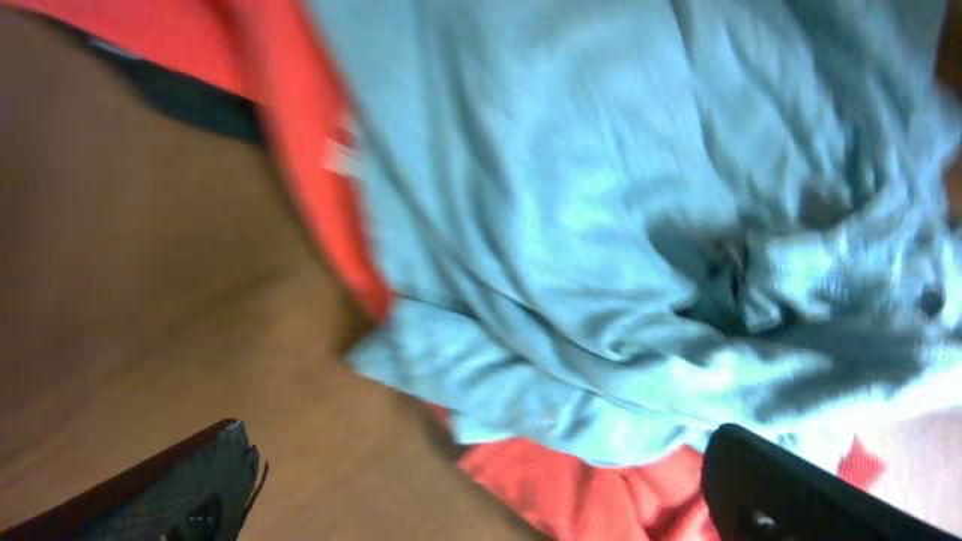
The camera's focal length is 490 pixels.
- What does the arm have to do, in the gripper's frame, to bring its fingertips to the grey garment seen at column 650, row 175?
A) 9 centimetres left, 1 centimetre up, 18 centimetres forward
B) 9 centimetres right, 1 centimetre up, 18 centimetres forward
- B
